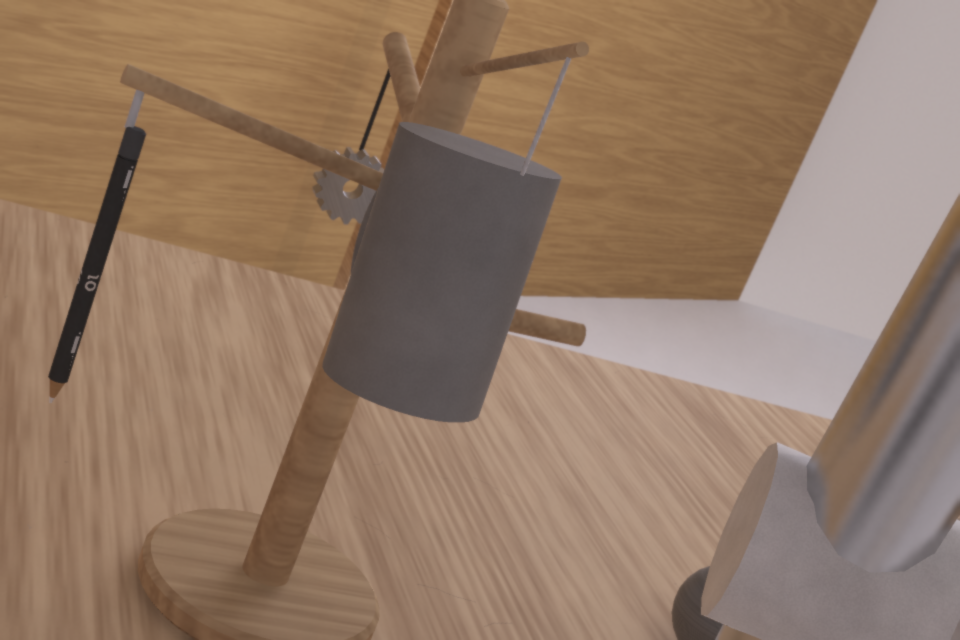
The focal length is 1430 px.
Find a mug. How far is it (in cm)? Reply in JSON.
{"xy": [438, 273], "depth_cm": 52.2}
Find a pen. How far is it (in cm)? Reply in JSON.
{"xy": [96, 258], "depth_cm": 58.8}
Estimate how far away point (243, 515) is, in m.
0.722
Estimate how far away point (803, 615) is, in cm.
53.4
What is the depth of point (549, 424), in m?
1.048
